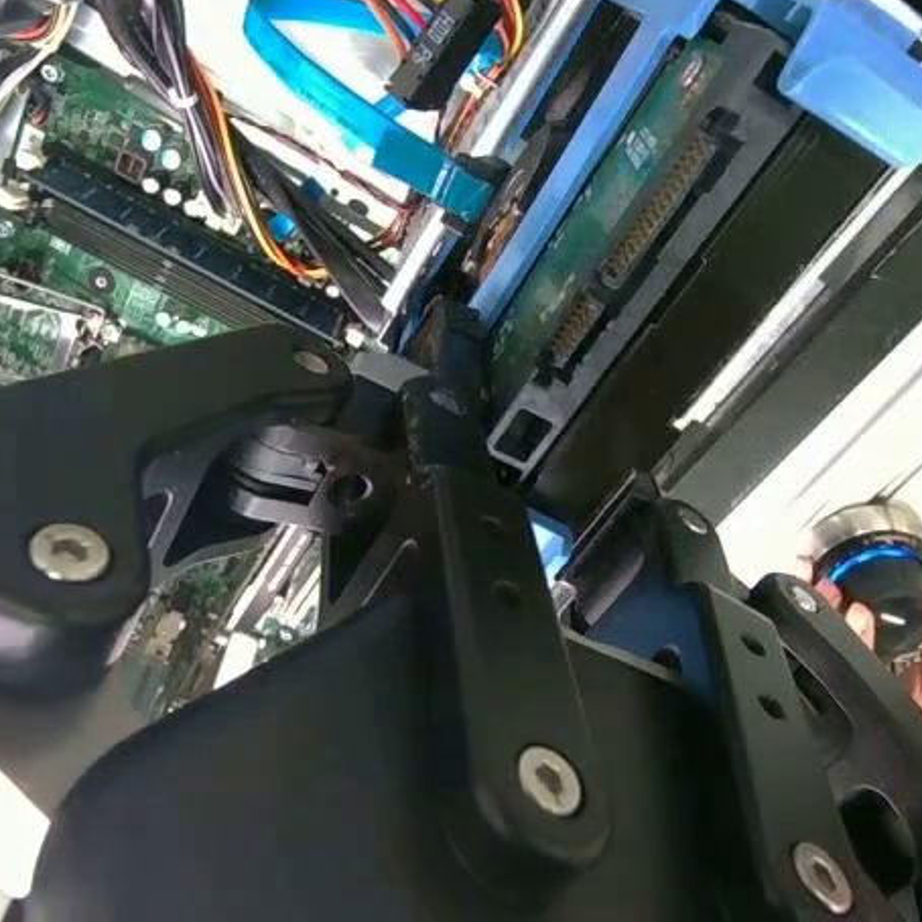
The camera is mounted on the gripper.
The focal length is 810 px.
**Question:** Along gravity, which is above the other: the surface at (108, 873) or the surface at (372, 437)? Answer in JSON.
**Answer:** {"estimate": "surface at (108, 873)"}

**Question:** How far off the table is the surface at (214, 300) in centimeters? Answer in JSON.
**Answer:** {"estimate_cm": 2.1}

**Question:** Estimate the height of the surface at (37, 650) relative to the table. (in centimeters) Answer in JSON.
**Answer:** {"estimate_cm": 29.8}

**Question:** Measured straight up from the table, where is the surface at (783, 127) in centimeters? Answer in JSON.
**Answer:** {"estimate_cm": 22.8}

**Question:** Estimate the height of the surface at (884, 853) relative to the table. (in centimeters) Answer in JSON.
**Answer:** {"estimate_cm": 29.0}

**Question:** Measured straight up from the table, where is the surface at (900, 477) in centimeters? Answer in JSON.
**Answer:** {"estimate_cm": 0.0}

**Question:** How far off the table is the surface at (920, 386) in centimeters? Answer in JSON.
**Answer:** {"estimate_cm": 0.0}

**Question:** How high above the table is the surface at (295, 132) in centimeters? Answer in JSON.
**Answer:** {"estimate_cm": 5.3}

